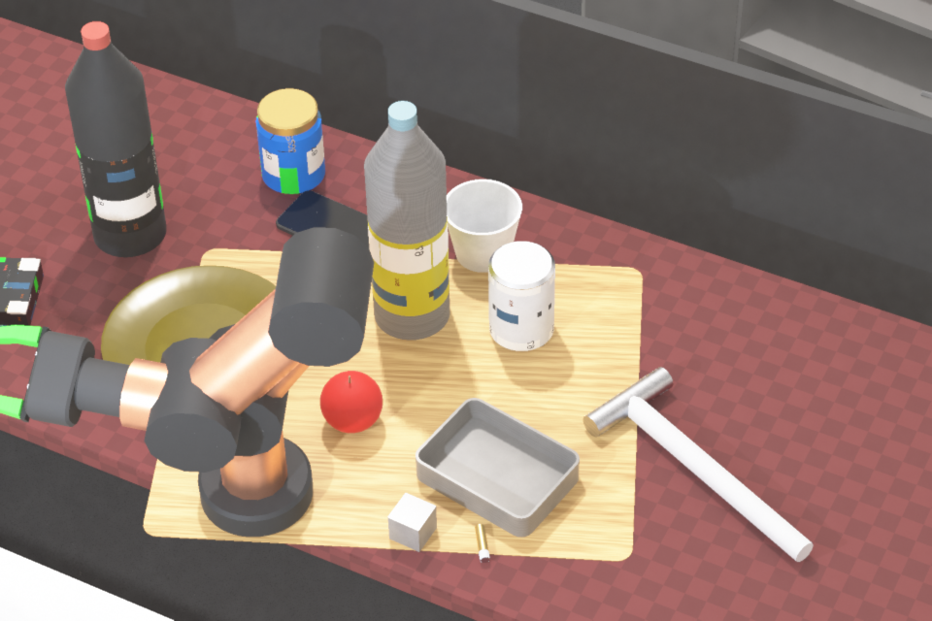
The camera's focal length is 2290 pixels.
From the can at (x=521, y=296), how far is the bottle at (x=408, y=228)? 0.15 m
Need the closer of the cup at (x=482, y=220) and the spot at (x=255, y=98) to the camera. The cup at (x=482, y=220)
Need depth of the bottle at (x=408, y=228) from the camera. 2.48 m
